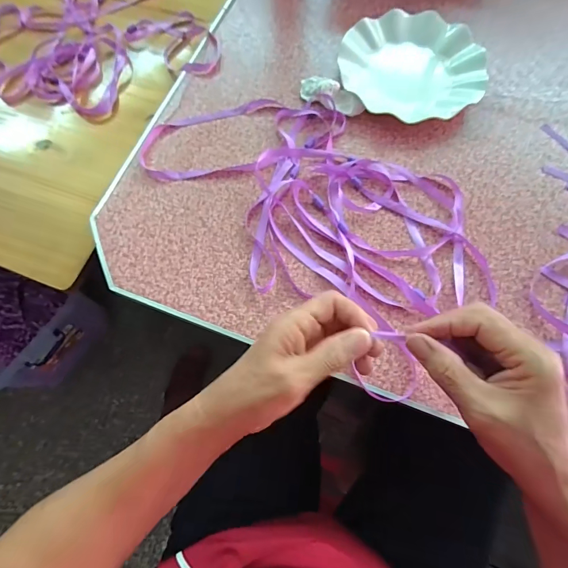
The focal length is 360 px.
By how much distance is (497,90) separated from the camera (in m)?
0.470

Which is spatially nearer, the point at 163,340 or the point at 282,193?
the point at 282,193

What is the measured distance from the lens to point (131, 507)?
260mm

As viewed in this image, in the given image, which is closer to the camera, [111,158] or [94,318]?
[111,158]

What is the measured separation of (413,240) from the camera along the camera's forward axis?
39.8 centimetres

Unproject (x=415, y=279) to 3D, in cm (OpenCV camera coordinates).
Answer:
(14.2, -0.5, 38.4)

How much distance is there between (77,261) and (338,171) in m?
0.331

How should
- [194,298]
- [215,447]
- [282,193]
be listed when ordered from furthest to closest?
[282,193] → [194,298] → [215,447]

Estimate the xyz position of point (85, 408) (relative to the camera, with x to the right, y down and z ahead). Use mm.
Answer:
(-613, 385, 1102)

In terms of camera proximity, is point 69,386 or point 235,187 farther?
point 69,386

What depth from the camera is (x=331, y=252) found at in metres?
0.398

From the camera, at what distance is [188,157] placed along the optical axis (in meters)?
0.444

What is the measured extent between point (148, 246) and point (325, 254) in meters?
0.201

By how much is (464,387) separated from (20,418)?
1235 mm

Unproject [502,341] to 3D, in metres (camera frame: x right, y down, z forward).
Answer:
(0.140, 0.037, 0.227)

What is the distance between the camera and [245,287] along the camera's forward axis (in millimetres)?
386

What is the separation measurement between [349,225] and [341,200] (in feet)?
0.106

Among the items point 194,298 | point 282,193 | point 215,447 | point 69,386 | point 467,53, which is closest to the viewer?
point 215,447

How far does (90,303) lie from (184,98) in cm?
80.4

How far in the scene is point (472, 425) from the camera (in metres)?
0.231

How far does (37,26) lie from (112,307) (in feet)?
2.462

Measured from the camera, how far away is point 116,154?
49.3cm

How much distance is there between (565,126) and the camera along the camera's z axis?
44.7 centimetres
